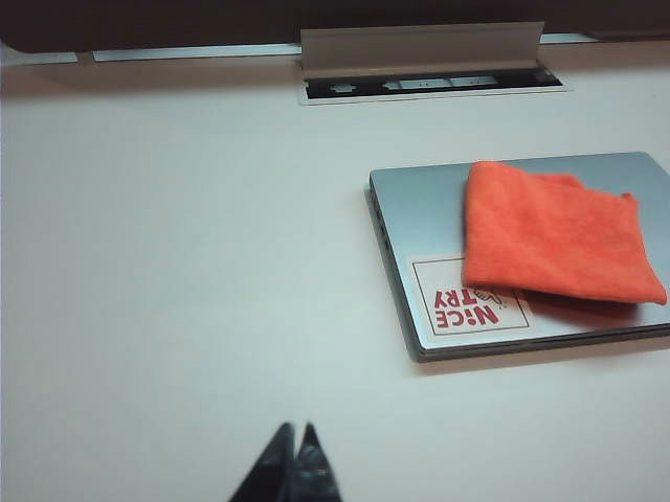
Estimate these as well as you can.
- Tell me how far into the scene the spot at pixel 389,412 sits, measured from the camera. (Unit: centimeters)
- 34.3 cm.
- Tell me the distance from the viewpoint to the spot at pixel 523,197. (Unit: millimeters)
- 459 mm.
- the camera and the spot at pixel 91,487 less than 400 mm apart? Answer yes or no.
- Yes.
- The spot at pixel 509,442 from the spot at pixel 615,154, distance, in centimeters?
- 38.6 cm.
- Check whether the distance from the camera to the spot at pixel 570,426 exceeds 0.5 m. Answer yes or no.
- No.
